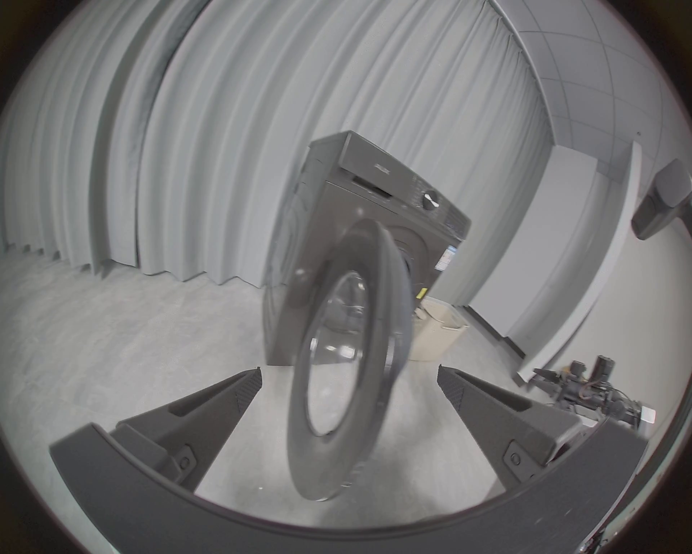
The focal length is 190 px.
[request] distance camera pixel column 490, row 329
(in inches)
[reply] 86.8 in or so.
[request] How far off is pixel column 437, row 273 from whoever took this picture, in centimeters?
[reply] 72.8 cm from the camera.
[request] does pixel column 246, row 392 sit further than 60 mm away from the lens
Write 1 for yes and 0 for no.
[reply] 1
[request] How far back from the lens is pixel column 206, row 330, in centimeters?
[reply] That's 69.2 cm.
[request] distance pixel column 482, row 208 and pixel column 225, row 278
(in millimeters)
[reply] Close to 2109 mm.
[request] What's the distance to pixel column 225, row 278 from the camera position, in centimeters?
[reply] Roughly 96.3 cm.
